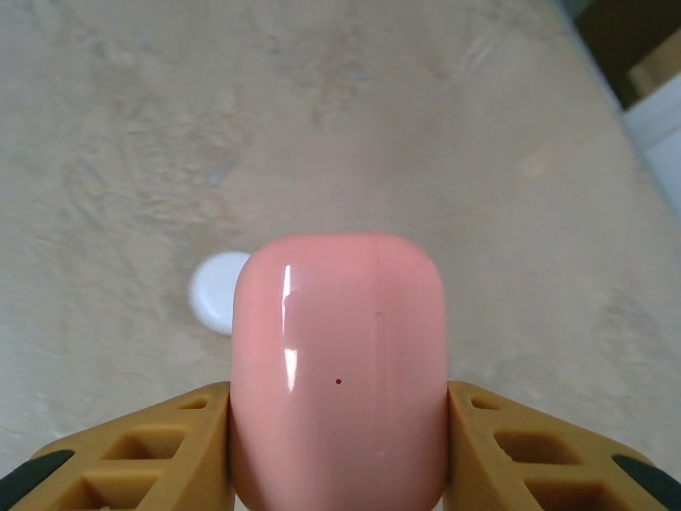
Depth of the surface at <538, 42> from the viewer? Tell me briefly. Around 53.4 cm.
How far is the surface at <336, 201> from where the picture was taken? Tell me briefly. Depth: 31.4 cm.
What is the depth value of the surface at <150, 388>? Tell me briefly. Maybe 22.0 cm.
How far does the camera sit from the surface at <466, 302>? Tell me briefly. I'd estimate 31.6 cm.
Camera distance of the surface at <62, 51>? Tell me briefly. 28.7 cm or so.
The surface at <336, 201> is how far from the surface at <62, 51>? Tell me briefly. Around 21.6 cm.
